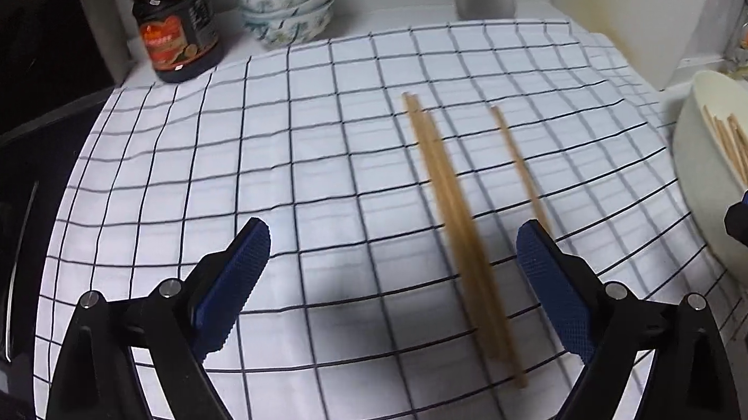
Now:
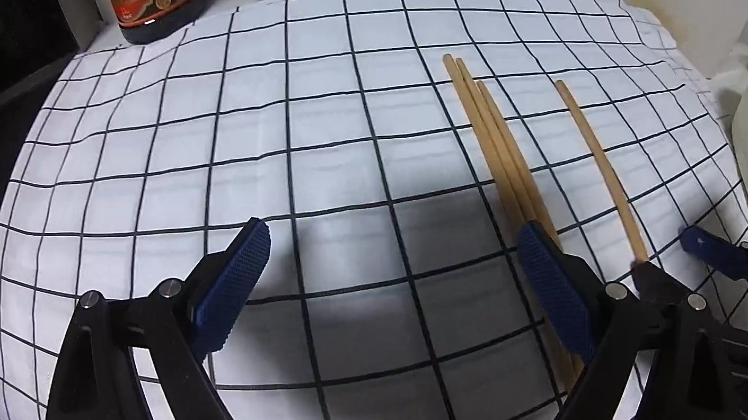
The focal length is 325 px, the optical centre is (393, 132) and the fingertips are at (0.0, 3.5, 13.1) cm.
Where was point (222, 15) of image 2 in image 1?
[239, 63]
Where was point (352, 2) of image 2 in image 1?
[337, 54]
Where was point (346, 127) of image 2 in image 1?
[331, 147]
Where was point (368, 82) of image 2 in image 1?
[347, 116]
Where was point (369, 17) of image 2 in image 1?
[349, 66]
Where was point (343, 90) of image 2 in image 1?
[329, 121]
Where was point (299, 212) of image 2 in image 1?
[298, 202]
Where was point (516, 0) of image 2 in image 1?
[470, 41]
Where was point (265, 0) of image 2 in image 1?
[272, 51]
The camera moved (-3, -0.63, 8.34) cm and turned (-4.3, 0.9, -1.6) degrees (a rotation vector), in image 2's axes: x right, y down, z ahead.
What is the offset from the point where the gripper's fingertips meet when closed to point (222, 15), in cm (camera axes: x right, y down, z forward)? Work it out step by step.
In image 1: (239, 63)
Lens distortion: too large to triangulate
Estimated depth ≈ 23.6 cm
Right of the camera ≈ -14.6 cm
Down from the camera ≈ -9.9 cm
From the fingertips = (right, down, depth) − fingertips = (-14.6, -9.9, 23.6) − (0.0, 3.5, 13.1) = (-14.6, -13.4, 10.5) cm
Between the fingers? no
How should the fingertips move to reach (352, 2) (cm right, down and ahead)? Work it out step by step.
In image 1: (337, 54)
Lens distortion: too large to triangulate
Estimated depth ≈ 24.6 cm
Right of the camera ≈ -3.3 cm
Down from the camera ≈ -10.4 cm
From the fingertips = (right, down, depth) − fingertips = (-3.3, -10.4, 24.6) − (0.0, 3.5, 13.1) = (-3.3, -13.9, 11.5) cm
Between the fingers? no
